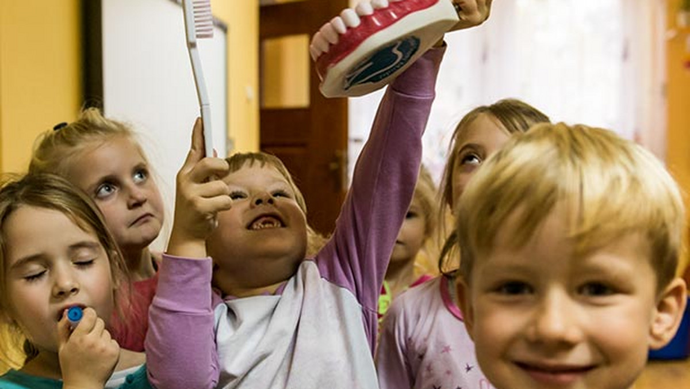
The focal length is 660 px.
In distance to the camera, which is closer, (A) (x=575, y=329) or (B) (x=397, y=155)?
(A) (x=575, y=329)

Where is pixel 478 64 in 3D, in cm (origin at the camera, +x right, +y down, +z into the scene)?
(68, -66, 341)

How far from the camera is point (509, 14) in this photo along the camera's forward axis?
333 centimetres

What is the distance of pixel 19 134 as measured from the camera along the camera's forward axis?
1438 mm

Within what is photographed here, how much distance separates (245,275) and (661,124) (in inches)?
114

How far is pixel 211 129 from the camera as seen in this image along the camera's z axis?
2.33ft

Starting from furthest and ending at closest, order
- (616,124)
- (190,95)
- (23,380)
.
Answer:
(616,124), (190,95), (23,380)

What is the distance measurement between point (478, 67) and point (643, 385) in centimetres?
175

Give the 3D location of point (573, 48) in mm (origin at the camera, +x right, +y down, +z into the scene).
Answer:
(1122, -715, 3262)

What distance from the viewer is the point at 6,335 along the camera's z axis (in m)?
0.95

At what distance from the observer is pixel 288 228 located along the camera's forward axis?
82 centimetres

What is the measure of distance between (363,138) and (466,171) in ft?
8.41

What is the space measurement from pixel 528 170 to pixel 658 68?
3007 mm

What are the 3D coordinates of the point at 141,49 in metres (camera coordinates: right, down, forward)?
(-0.59, -0.42, 1.92)

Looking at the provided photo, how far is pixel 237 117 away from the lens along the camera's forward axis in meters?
2.89

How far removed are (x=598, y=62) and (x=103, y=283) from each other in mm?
2990

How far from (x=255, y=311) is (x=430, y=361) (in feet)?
0.78

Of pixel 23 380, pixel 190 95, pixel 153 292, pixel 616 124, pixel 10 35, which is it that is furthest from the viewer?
pixel 616 124

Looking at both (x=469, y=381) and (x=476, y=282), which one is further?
(x=469, y=381)

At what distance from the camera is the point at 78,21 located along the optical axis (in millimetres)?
1660

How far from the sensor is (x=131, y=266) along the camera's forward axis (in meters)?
1.09

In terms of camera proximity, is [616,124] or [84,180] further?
[616,124]

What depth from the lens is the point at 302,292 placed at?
0.79 metres
